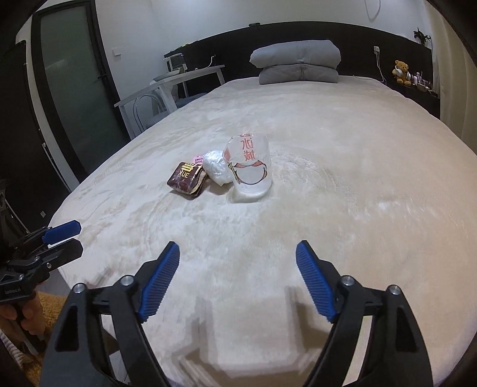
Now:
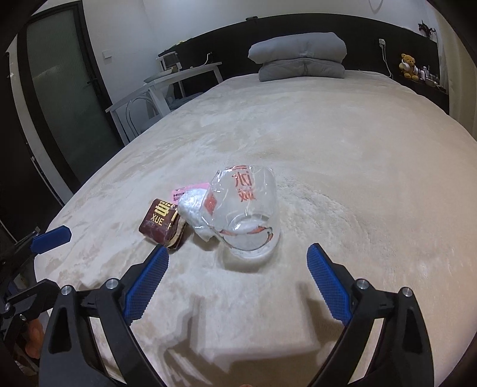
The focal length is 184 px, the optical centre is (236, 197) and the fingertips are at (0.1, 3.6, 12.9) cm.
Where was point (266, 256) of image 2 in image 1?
[263, 194]
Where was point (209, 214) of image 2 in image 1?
[226, 162]
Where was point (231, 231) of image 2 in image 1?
[241, 164]
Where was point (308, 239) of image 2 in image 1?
[291, 185]
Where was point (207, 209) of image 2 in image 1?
[225, 159]
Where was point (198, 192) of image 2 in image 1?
[217, 152]
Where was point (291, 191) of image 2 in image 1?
[280, 158]
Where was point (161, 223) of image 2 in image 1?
[186, 176]
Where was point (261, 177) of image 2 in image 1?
[259, 139]
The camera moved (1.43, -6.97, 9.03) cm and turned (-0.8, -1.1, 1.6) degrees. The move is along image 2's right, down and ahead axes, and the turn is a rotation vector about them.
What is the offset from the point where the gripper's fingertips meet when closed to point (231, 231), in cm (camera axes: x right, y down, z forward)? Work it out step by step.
Match in image 1: (241, 164)
Lens distortion: small
Corrected for the turn = (241, 164) rotated by (0.8, 1.1, -1.6) degrees = (244, 161)
Parallax in y = 161 − 231 = -70 px
Pixels from centre = 161 − 197 = -36 px
Depth = (focal length × move down − pixels from centre × move ahead) ÷ parallax = (184 × (-6.97) − (-36) × 9.03) ÷ (-70) = (-1282.48 − (-325.08)) ÷ (-70) = -957.4 ÷ (-70) = 13.7 cm
Right of the camera = (x − centre x) × depth ÷ focal length = (231 − 236) × 13.7 ÷ 184 = -0.4 cm
Down from the camera = (y − centre y) × depth ÷ focal length = (231 − 197) × 13.7 ÷ 184 = 2.5 cm
From the fingertips = (right, down, depth) − fingertips = (-0.4, 2.5, 13.7) − (0.1, 3.6, 12.9) = (-0.5, -1.1, 0.8) cm
Between the fingers? maybe
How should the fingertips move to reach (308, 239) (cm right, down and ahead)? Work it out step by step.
Match in image 1: (291, 185)
Lens distortion: too large to triangulate
Estimated depth ≈ 17.2 cm
Right of the camera ≈ 7.3 cm
Down from the camera ≈ 4.3 cm
From the fingertips = (right, down, depth) − fingertips = (7.3, 4.3, 17.2) − (0.1, 3.6, 12.9) = (7.2, 0.7, 4.3) cm
Between the fingers? no
